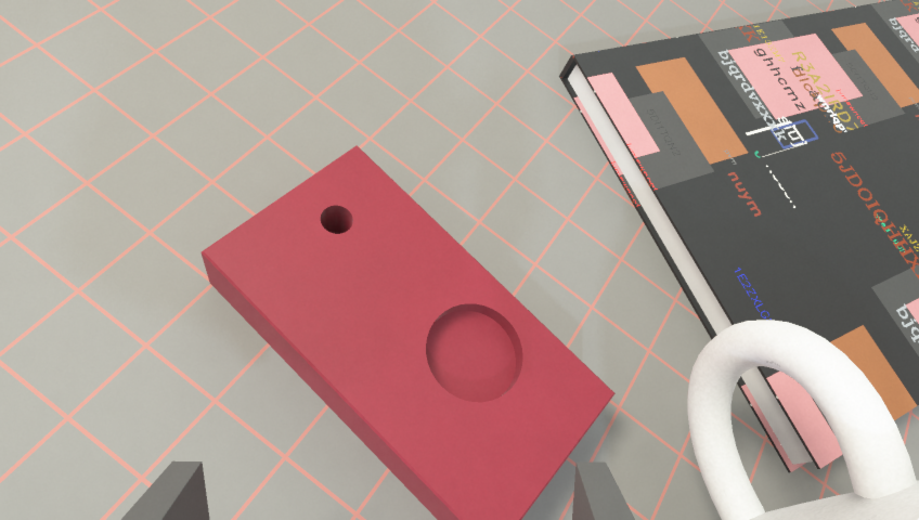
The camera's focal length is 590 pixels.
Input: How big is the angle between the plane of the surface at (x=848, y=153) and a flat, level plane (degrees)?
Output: 0 deg
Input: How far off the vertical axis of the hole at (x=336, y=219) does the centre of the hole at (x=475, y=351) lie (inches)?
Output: 2 inches
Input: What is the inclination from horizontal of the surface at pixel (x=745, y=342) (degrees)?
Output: 87 deg
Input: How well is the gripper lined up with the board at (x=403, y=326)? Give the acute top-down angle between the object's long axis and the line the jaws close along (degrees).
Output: 42 deg
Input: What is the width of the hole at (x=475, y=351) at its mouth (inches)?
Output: 1 inch
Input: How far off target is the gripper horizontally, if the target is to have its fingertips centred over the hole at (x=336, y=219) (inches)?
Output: 3 inches
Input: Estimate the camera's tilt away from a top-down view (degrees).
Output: 29 deg
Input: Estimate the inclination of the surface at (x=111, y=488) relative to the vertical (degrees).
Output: 90 deg
